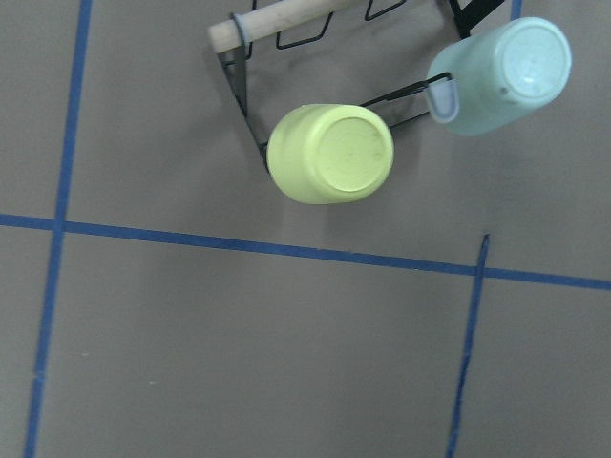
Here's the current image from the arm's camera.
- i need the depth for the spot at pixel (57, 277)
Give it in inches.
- I'd say 15.6 in.
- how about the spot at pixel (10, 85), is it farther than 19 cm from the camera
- Yes.
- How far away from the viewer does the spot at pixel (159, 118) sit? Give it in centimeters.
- 40.0 cm or so.
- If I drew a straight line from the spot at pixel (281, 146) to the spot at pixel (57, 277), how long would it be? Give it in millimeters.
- 250 mm or so.
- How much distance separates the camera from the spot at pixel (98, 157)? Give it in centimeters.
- Maybe 39.6 cm.
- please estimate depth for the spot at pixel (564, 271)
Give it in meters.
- It's 0.462 m away.
